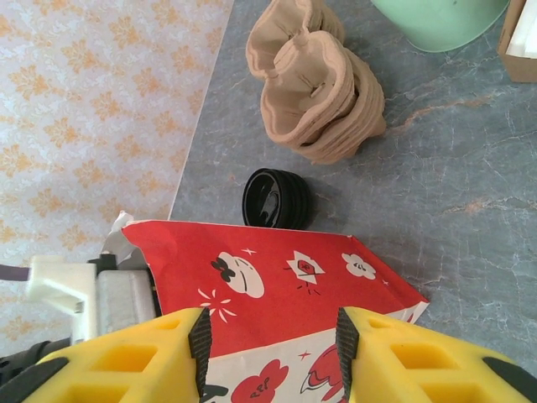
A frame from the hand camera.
Operator: would 0.09 m of forward travel leave the gripper short of the cardboard box at [521, 69]
Robot: Yes.
Operator: wrist cam: the cardboard box at [521, 69] above or below the jaws' center line, how far
(Unit: m) A rough figure will do.
Robot: Up 0.05 m.
Operator: lateral offset of the cardboard box at [521, 69] from the gripper fingers (m)? A rough figure will do.
Robot: Right 0.20 m.
